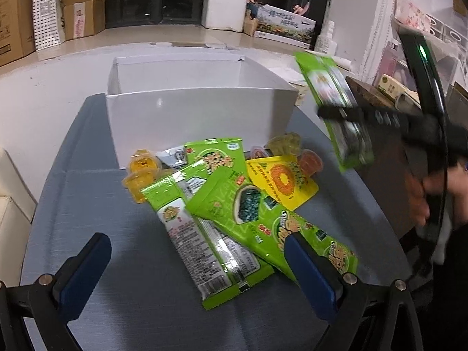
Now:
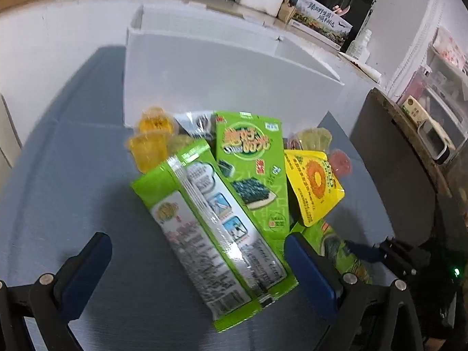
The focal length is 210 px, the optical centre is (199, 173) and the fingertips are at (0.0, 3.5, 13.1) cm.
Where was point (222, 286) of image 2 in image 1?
[210, 272]
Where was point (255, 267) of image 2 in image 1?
[236, 258]
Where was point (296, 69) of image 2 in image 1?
[251, 90]
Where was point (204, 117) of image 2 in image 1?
[180, 150]
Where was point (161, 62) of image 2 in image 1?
[137, 114]
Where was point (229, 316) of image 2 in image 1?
[215, 297]
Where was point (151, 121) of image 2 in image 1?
[138, 162]
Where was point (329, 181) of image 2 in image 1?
[298, 179]
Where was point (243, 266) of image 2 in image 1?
[226, 257]
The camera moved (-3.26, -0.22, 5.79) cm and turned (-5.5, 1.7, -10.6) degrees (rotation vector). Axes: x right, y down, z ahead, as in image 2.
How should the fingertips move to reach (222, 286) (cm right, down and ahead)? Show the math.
Match in image 1: (210, 272)
Lens distortion: too large to triangulate
Depth ≈ 13.8 cm
Right of the camera ≈ 1.7 cm
Down from the camera ≈ 8.3 cm
Offset = (right, down, depth) − fingertips = (1.7, 8.3, 13.8) − (0.0, 3.5, 13.1) = (1.7, 4.8, 0.7) cm
Would closing now pinch that exact spot? no
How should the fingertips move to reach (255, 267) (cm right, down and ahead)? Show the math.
Match in image 1: (236, 258)
Lens distortion: too large to triangulate
Depth ≈ 13.8 cm
Right of the camera ≈ 4.1 cm
Down from the camera ≈ 6.8 cm
Offset = (right, down, depth) − fingertips = (4.1, 6.8, 13.8) − (0.0, 3.5, 13.1) = (4.1, 3.3, 0.7) cm
Would closing now pinch that exact spot? no
